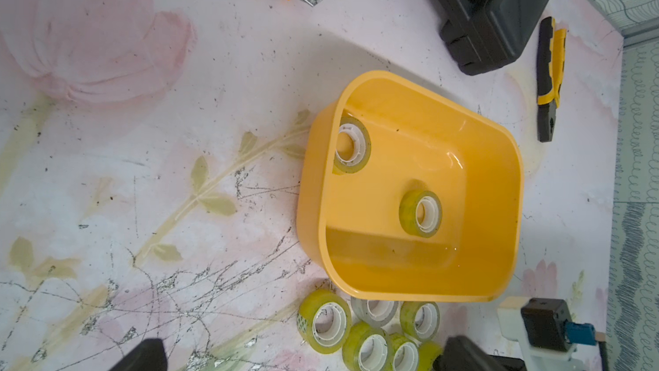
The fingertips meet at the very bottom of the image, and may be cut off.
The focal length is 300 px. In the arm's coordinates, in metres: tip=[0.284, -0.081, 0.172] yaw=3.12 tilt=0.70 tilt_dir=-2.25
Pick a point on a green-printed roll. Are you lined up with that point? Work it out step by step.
Green-printed roll: at (420, 209)
Going straight down, the gripper lands at: (215, 269)
Offset right in the image ≈ 0.217 m
Offset up in the image ≈ 0.044 m
Image right, in the arm's axes = (cos(yaw), sin(yaw)) = (cos(3.12), sin(3.12)) = (-1.000, 0.022)
Image up, in the arm's axes = (-sin(yaw), cos(yaw)) = (-0.022, -1.000)
Move = offset right * image right + offset up * image up = 0.217 * (-1.000, 0.022) + 0.044 * (-0.022, -1.000) = (-0.218, -0.039) m
Target = tip + move = (0.284, -0.081) + (-0.218, -0.039) = (0.066, -0.120) m
Distance to move = sqrt((-0.218)^2 + (-0.039)^2) = 0.221 m
Lined up (within 0.02 m)? 0.221 >= 0.02, so no
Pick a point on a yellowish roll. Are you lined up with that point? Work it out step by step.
Yellowish roll: at (323, 309)
Going straight down, the gripper lands at: (215, 269)
Offset right in the image ≈ 0.098 m
Offset up in the image ≈ -0.043 m
Image right, in the arm's axes = (cos(yaw), sin(yaw)) = (cos(3.12), sin(3.12)) = (-1.000, 0.022)
Image up, in the arm's axes = (-sin(yaw), cos(yaw)) = (-0.022, -1.000)
Move = offset right * image right + offset up * image up = 0.098 * (-1.000, 0.022) + (-0.043) * (-0.022, -1.000) = (-0.097, 0.045) m
Target = tip + move = (0.284, -0.081) + (-0.097, 0.045) = (0.187, -0.036) m
Distance to move = sqrt((-0.097)^2 + 0.045^2) = 0.107 m
Lined up (within 0.02 m)? 0.107 >= 0.02, so no
